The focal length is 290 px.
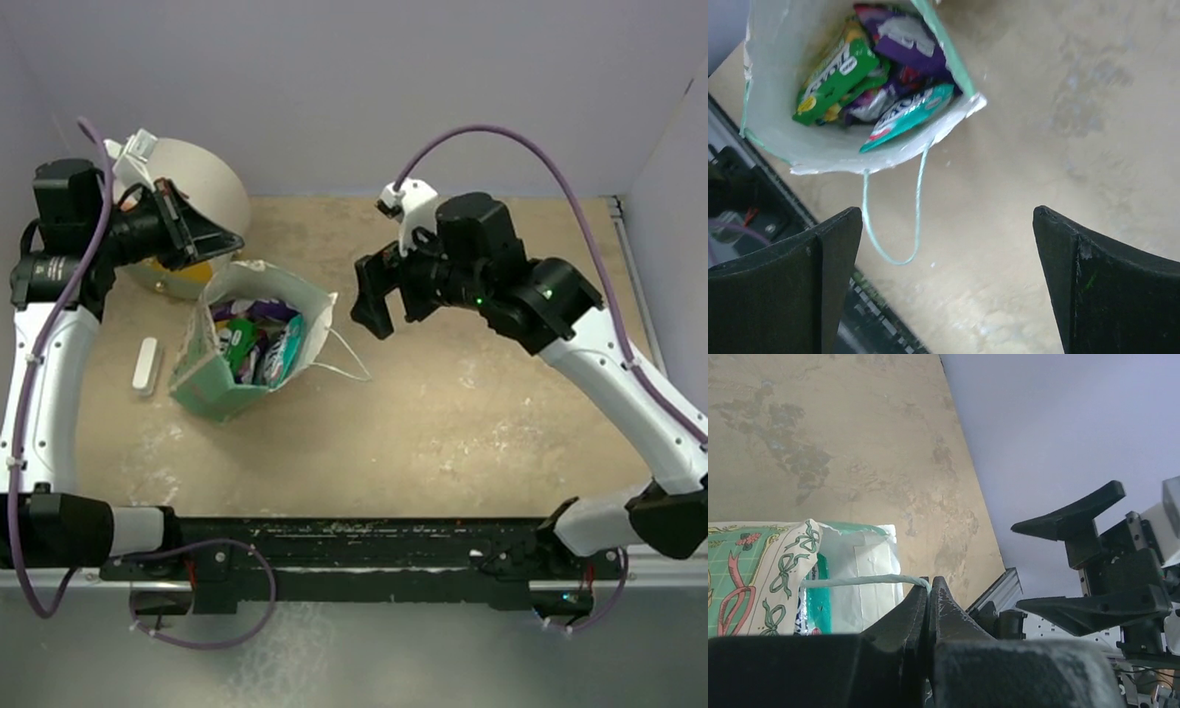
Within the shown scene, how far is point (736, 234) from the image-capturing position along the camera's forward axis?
515 millimetres

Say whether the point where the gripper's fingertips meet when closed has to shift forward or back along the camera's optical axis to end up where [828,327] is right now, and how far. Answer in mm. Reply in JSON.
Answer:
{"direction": "back", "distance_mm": 40}

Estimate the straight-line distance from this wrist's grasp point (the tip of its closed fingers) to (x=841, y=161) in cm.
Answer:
19.2

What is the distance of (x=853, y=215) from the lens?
13.8 centimetres

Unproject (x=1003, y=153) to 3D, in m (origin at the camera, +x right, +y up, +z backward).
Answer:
(0.087, 0.044, -0.464)

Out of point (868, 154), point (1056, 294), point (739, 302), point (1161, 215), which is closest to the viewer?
point (739, 302)

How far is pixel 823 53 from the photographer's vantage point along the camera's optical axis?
0.358 m

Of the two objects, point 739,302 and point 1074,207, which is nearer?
point 739,302

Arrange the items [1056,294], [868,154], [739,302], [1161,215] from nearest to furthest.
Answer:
[739,302] < [1056,294] < [868,154] < [1161,215]

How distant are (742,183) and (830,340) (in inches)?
19.29

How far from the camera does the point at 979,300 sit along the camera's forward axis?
445 millimetres

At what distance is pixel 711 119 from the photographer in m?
0.558

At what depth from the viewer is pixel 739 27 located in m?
0.578

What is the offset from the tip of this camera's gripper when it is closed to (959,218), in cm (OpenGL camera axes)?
(1.9, -4.4, -31.4)

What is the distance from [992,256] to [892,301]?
0.178 meters

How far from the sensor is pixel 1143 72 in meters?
0.443

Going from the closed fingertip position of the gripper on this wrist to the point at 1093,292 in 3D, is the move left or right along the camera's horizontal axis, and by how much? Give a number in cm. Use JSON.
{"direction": "right", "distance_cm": 4.5}

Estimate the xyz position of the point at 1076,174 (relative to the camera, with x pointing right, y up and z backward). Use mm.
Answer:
(195, 10, -442)

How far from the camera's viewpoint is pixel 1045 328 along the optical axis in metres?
0.425

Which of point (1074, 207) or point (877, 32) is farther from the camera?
point (1074, 207)

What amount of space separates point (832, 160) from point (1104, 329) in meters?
0.286

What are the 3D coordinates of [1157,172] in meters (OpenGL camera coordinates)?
(0.309, 0.012, -0.424)

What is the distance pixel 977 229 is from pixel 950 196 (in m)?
0.068

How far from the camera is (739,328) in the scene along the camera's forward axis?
2.59 inches

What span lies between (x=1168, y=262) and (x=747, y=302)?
4.18 inches

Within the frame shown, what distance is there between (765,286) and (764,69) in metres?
0.305

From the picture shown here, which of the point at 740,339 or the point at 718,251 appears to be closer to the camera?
the point at 740,339
